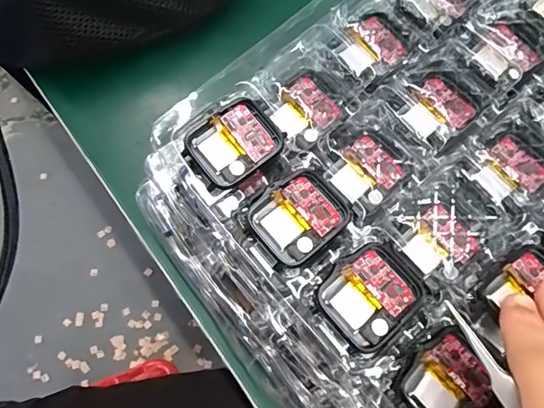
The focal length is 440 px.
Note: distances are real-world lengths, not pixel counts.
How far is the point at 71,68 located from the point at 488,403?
32.7cm

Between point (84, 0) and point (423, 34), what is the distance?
0.702ft

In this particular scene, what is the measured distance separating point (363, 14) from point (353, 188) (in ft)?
0.344

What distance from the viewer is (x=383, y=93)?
241 millimetres

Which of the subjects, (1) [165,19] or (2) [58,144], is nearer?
(1) [165,19]

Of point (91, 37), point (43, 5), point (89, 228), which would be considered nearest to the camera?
point (43, 5)

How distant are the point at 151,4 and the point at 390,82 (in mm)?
180

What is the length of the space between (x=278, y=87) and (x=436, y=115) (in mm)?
88

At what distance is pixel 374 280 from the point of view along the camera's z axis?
8.16 inches

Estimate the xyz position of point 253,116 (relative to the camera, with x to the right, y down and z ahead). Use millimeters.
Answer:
(-10, -45, 227)

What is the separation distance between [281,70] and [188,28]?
0.430 feet

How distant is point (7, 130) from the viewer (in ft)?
3.493

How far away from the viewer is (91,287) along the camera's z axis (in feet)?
3.185

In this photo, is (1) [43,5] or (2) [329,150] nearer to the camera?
(2) [329,150]

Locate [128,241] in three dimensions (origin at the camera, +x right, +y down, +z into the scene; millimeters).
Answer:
(-330, 87, 1005)

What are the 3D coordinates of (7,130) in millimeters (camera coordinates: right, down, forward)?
(-648, -181, 1065)

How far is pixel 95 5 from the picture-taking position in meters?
0.292

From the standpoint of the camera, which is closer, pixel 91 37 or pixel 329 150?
pixel 329 150

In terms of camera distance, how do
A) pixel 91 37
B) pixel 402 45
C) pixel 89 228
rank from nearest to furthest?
1. pixel 402 45
2. pixel 91 37
3. pixel 89 228

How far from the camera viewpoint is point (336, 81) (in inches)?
9.46

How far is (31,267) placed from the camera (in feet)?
3.154

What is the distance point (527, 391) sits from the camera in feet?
0.502

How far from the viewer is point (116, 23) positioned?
30.7 centimetres
